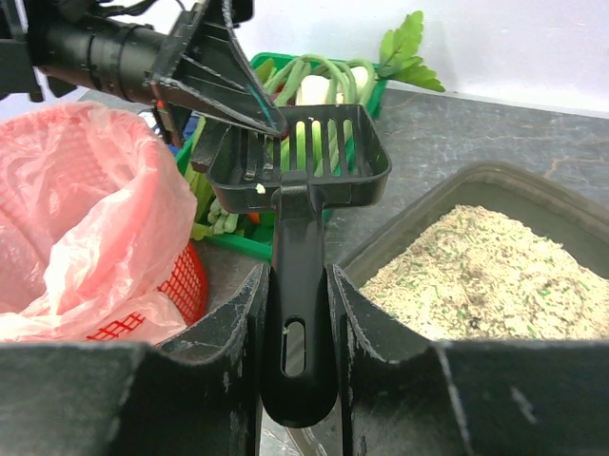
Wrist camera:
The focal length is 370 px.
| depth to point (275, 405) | 0.111m |
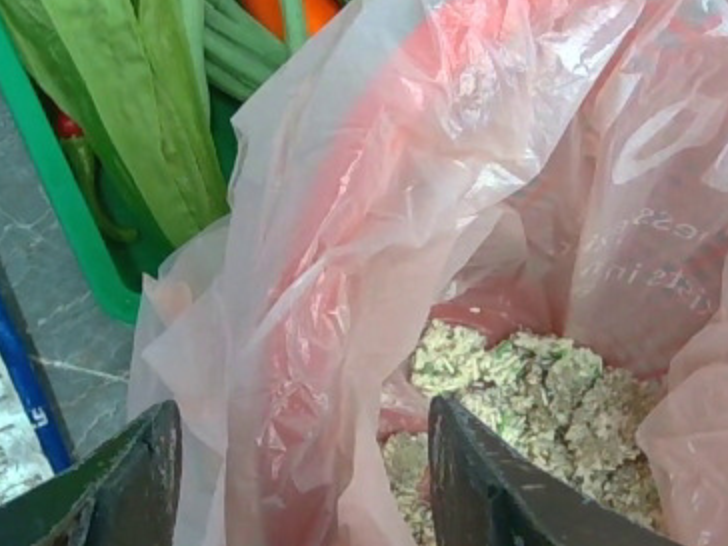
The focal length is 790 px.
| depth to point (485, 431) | 0.127m |
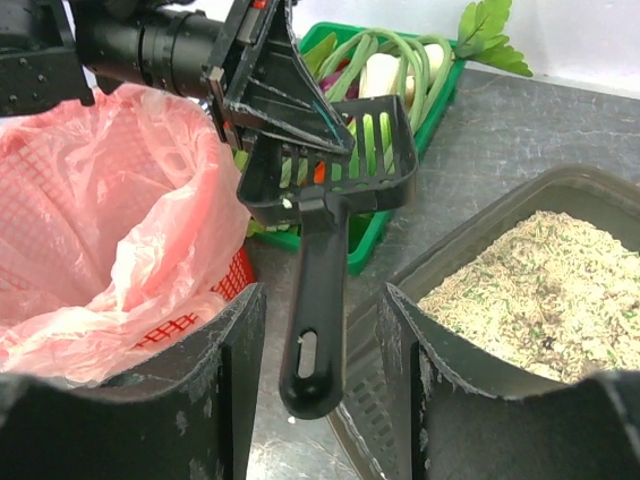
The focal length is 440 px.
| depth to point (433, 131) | 0.607m |
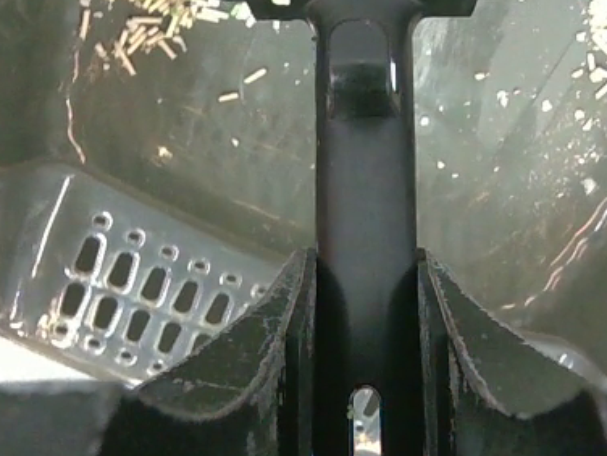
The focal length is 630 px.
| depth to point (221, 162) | 0.246m |
